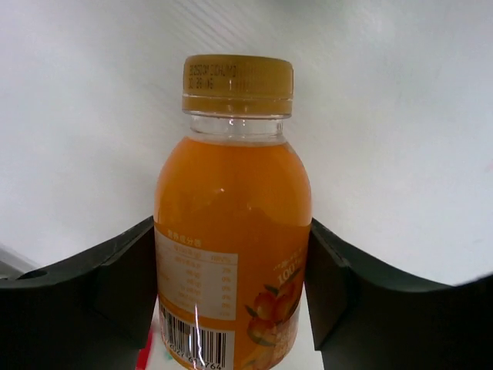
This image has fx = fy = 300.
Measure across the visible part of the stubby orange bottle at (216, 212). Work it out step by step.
Actual size ≈ 6.2 cm
Endpoints: (154, 212), (311, 212)
Size in the image = 311 - 154 = 157 px
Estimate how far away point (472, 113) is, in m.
0.18
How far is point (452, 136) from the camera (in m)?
0.19
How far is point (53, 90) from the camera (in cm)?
19.4
